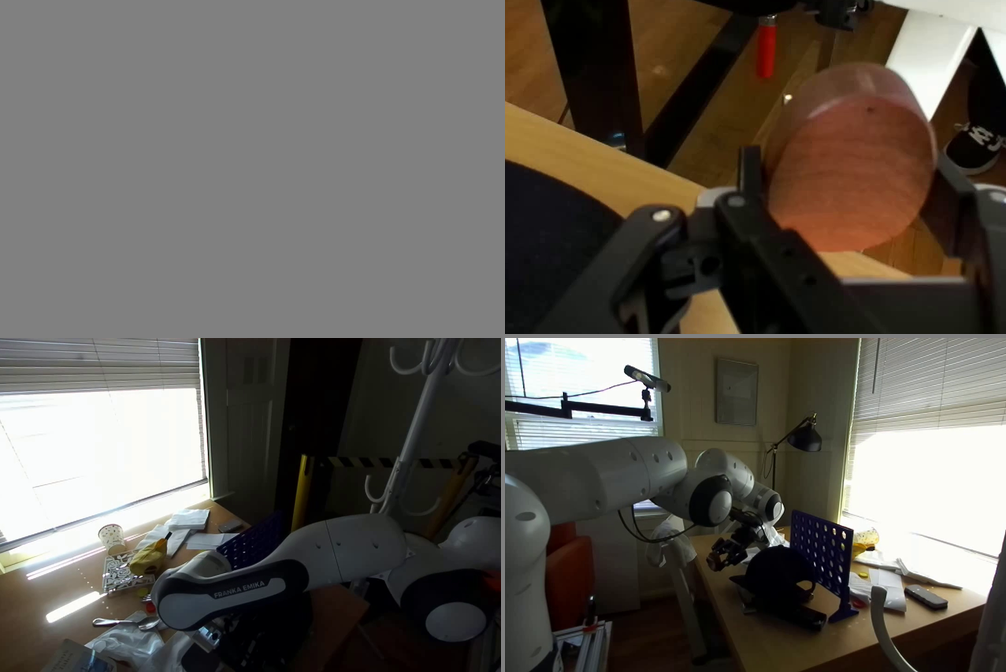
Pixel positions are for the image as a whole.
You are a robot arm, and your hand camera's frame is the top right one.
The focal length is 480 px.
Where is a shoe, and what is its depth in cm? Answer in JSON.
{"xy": [976, 146], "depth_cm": 133.0}
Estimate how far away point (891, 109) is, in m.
0.14
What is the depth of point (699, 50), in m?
1.49
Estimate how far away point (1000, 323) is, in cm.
7.5
